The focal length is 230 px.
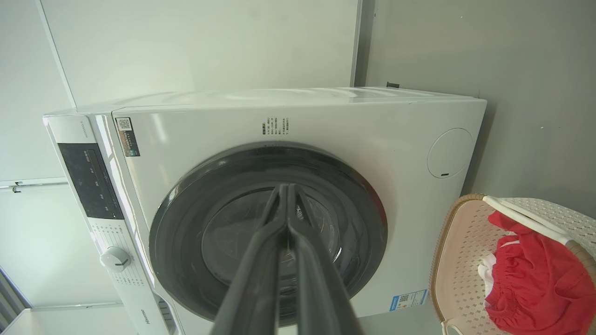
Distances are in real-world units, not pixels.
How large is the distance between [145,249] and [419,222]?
622 millimetres

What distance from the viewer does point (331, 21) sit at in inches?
34.65

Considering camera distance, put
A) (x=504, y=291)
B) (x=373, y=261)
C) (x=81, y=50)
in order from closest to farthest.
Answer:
(x=504, y=291)
(x=373, y=261)
(x=81, y=50)

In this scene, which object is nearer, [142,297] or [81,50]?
[142,297]

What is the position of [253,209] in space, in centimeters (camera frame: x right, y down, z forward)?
(-9.7, 4.9, 49.2)

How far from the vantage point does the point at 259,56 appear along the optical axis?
906 millimetres

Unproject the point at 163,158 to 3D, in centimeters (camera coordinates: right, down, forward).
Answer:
(-24.2, -4.9, 40.7)

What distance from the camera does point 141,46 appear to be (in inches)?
33.37

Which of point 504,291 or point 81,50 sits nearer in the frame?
point 504,291

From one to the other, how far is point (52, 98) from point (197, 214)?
3.286 feet

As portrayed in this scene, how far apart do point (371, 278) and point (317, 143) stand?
0.392 m

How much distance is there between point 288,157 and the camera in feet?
1.365

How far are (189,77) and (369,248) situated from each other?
3.016ft

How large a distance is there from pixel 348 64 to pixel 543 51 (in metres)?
0.691

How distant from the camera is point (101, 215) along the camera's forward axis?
48.5 centimetres

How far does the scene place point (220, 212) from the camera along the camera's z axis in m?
0.467

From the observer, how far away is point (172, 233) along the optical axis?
0.439 m

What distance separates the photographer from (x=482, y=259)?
46.4 centimetres

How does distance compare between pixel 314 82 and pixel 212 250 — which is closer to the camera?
pixel 212 250

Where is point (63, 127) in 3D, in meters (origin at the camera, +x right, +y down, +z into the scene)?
(-0.445, -0.112, 0.414)

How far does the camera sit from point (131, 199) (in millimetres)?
447

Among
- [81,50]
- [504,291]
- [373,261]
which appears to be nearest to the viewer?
[504,291]

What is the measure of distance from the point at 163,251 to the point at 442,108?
0.608m
